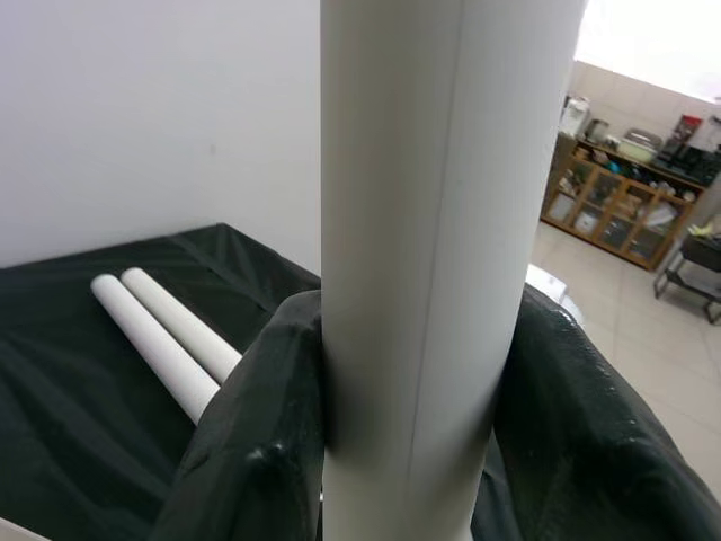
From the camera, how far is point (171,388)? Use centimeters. 39.1 centimeters from the camera.
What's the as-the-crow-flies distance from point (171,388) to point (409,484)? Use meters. My estimate is 0.365 meters.
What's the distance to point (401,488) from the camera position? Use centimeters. The depth is 7.6 centimeters.
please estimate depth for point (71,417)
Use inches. 14.1 inches, roughly.
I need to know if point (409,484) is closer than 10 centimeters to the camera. yep
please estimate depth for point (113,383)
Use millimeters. Around 395 millimeters.
